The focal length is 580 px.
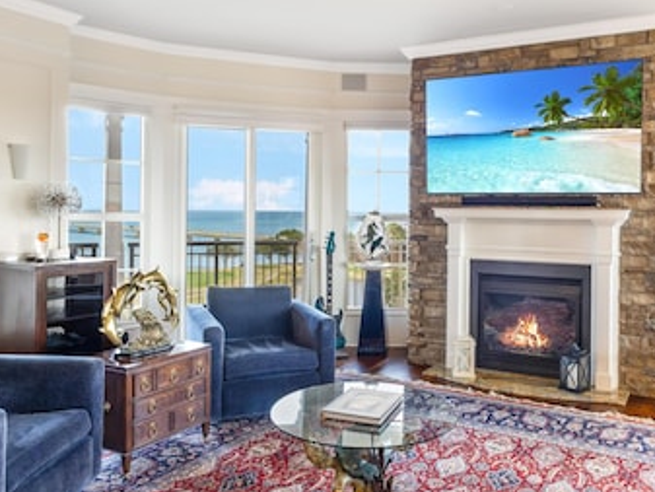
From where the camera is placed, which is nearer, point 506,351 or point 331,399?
point 331,399

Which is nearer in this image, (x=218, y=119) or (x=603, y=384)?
(x=603, y=384)

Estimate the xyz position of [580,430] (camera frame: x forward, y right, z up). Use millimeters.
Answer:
(3374, 1531, -1112)

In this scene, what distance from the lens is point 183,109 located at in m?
5.06

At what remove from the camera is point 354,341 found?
5609 mm

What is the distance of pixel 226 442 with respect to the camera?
3432 millimetres

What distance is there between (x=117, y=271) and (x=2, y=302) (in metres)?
0.96

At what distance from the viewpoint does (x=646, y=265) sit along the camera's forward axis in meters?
4.06

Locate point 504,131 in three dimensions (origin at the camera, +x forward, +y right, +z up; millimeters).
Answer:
(4418, 1416, 913)

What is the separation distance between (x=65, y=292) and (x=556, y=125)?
12.1ft

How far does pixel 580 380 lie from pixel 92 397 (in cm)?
318

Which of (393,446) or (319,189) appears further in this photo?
(319,189)

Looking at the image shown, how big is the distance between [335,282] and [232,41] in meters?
2.33

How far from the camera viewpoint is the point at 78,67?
4.62 metres

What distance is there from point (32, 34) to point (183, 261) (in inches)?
80.6

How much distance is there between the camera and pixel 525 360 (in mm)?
4485

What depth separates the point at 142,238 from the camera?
501cm

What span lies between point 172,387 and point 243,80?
3.00 m

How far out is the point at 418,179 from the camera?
4.95 m

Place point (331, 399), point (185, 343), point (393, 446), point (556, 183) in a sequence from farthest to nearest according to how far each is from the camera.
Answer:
point (556, 183)
point (185, 343)
point (331, 399)
point (393, 446)

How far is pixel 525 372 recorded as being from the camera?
14.7 feet

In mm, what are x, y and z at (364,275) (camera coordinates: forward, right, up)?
(5529, 376, -275)

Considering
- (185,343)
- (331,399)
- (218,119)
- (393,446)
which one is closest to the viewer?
(393,446)
